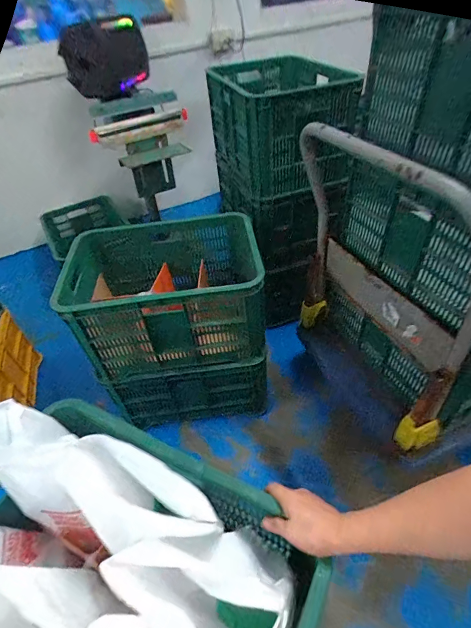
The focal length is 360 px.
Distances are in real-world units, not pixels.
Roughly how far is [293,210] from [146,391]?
0.740 metres

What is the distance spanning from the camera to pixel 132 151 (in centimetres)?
144.3

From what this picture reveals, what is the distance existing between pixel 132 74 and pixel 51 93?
369 mm

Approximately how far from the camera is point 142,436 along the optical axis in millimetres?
1217

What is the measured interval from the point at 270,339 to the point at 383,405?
0.511 metres

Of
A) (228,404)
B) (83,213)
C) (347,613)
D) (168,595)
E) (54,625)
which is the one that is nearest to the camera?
(54,625)

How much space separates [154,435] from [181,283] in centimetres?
51.1

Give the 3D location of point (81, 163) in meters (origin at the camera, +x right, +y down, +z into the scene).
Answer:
(-0.723, -0.706, 1.689)

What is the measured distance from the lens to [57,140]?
1.722m

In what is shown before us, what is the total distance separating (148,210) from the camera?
181.4 cm

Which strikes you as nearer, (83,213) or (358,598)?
(358,598)

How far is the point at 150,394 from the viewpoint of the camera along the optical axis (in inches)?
43.60

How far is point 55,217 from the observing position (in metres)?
1.794

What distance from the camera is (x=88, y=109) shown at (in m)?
1.422

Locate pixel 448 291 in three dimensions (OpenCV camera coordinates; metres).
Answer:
(0.446, -0.046, 0.751)

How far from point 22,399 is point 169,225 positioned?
0.810 metres

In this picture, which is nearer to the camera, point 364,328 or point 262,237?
point 364,328

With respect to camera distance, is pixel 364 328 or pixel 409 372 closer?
pixel 409 372

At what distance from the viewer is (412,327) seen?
82.9 cm

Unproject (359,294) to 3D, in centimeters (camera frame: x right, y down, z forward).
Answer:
(32.8, -5.0, 95.3)

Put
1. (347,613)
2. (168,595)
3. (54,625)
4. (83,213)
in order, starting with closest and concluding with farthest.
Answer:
(54,625) → (168,595) → (347,613) → (83,213)

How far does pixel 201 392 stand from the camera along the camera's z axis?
1.133 metres

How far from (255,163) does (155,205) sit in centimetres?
87.7
